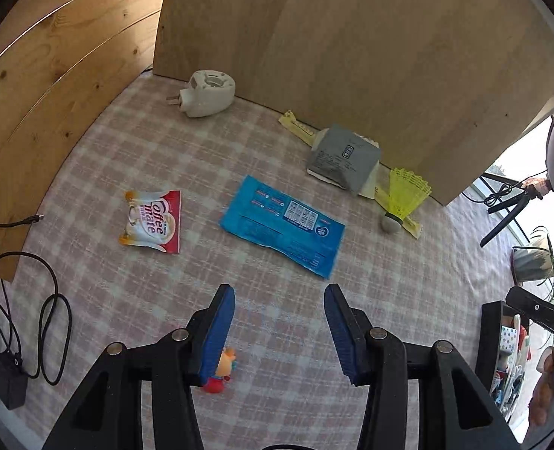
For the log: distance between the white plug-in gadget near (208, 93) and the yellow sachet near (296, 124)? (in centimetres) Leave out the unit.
12.2

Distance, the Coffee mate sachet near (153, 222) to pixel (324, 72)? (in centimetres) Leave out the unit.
25.8

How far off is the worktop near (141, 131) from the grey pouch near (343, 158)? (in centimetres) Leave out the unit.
25.1

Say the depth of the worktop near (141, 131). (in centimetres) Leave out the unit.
23.4

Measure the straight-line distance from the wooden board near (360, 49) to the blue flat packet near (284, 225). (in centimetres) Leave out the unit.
22.8

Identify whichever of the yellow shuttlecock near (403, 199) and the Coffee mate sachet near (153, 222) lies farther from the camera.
yellow shuttlecock

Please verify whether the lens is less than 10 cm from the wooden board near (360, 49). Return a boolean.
false

